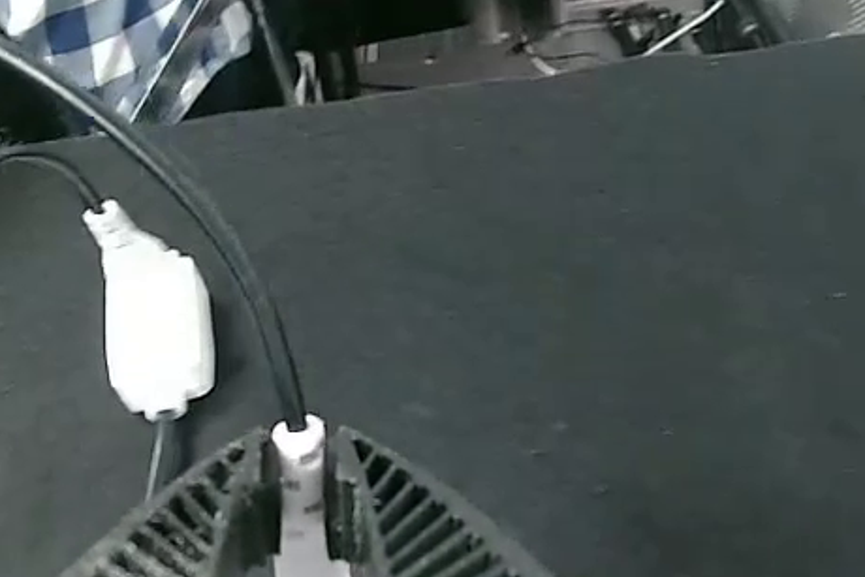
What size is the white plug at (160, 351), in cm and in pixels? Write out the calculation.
Real size: about 5.9 cm
Edges: (142, 231), (171, 416)
Size in pixels = sqrt((171 - 142)^2 + (416 - 231)^2) = 187 px
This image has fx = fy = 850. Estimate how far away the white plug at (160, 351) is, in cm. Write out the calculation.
Depth = focal length * real size / size in pixels = 850 * 5.9 / 187 = 26.8 cm
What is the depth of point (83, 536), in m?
0.246
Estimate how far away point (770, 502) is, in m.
0.214
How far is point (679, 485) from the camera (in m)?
0.221
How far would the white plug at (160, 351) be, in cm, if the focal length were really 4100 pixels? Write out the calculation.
Depth = focal length * real size / size in pixels = 4100 * 5.9 / 187 = 129.4 cm
